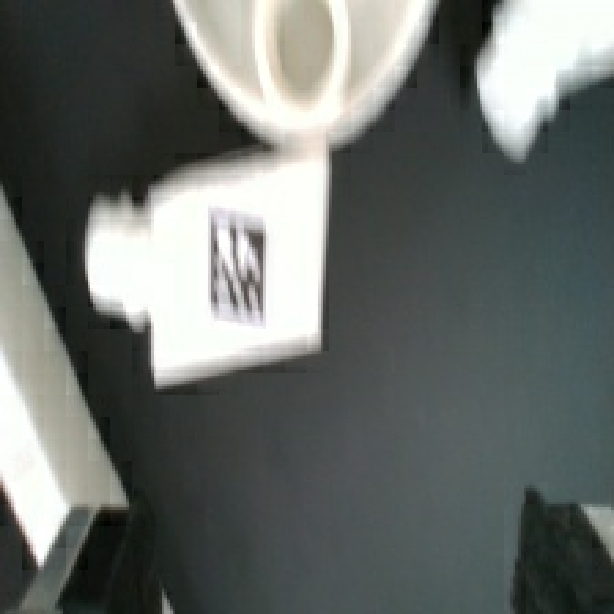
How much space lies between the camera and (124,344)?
19.9cm

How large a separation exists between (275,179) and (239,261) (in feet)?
0.069

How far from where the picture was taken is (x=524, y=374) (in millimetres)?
192

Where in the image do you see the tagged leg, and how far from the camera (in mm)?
(234, 261), 155 mm

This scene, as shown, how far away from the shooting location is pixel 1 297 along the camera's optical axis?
0.572ft

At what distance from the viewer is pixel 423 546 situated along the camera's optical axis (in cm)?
20.7

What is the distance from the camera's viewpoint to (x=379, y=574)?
0.690 ft

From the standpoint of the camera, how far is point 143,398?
20.2 cm

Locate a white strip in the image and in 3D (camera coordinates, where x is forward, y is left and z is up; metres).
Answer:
[28, 385], at (0.176, 0.114, -0.019)

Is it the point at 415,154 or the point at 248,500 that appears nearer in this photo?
the point at 415,154

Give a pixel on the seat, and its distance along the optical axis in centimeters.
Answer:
(297,61), 16.7 centimeters

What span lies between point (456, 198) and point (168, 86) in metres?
0.123

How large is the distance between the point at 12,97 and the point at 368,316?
0.529 ft

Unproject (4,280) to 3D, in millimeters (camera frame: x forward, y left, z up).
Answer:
(177, 125, 5)

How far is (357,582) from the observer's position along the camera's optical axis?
211 mm

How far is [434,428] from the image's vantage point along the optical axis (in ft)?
0.650

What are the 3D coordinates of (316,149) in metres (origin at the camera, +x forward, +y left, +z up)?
(0.153, -0.002, 0.030)

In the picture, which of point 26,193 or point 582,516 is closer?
point 582,516

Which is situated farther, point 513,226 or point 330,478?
point 330,478

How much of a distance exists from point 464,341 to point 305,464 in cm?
7.9
